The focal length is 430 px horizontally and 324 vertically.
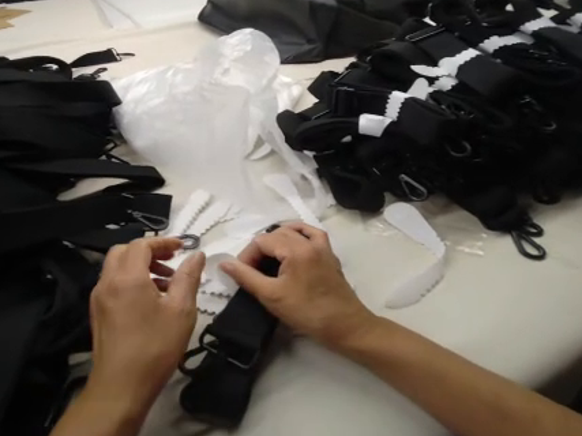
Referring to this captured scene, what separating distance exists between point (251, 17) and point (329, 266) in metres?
0.81

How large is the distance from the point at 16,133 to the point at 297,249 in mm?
343

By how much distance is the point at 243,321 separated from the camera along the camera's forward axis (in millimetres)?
353

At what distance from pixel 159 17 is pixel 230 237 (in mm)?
988

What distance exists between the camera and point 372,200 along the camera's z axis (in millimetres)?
483

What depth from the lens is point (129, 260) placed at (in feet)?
1.04

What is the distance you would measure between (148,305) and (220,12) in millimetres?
988

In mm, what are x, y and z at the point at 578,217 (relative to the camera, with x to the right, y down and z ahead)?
(303, -10, 520)

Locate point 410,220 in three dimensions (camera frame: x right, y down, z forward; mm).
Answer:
(120, -2, 480)

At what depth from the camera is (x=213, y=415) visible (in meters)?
0.34

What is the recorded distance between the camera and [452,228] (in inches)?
19.12

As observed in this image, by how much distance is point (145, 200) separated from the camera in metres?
0.45

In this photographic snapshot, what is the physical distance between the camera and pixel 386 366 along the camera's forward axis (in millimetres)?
338

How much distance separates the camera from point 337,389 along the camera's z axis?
36.9cm

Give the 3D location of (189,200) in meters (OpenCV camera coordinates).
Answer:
(-0.120, -0.027, 0.496)

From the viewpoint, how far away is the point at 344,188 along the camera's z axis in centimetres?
48.0
